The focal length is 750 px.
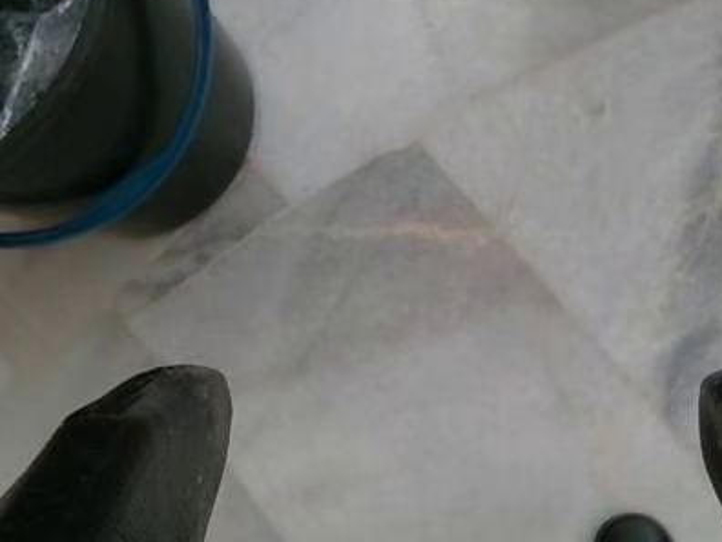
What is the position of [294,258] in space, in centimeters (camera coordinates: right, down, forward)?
(-6.2, -1.1, 71.0)

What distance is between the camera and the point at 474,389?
2.110 ft

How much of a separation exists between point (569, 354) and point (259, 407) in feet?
0.95

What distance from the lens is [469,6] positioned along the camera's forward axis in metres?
0.70

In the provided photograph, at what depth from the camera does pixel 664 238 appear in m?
0.62

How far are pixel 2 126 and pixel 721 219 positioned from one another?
0.62 m

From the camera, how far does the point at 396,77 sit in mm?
710

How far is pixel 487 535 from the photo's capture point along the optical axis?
619mm

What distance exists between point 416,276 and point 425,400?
0.368 feet

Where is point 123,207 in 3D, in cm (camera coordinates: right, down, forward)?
(-18.1, -4.8, 58.7)

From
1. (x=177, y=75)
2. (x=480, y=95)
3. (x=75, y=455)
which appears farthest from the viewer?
(x=480, y=95)

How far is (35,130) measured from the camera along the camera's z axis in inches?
18.53

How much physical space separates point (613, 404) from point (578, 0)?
1.181ft

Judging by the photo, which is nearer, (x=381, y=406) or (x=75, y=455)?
(x=75, y=455)

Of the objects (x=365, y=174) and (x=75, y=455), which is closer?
(x=75, y=455)

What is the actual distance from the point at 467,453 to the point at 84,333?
404mm

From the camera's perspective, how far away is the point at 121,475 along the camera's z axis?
0.222 feet

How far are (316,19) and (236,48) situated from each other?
0.08 metres

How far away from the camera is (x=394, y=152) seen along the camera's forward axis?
698 millimetres

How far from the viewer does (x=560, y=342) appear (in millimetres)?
630

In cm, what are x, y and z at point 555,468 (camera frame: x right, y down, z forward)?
(16.6, 16.8, 61.3)

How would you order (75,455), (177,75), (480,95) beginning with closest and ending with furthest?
(75,455)
(177,75)
(480,95)

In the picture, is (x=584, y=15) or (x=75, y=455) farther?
(x=584, y=15)
